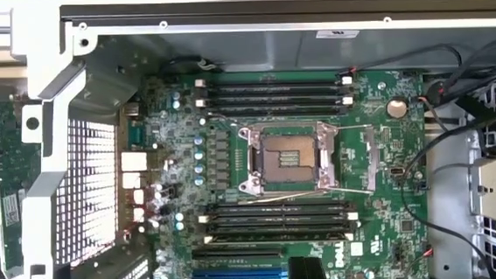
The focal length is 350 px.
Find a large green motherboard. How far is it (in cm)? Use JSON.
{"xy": [284, 165], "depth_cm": 35.4}
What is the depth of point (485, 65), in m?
0.322
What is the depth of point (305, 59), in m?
0.313
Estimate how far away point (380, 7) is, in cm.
20.9
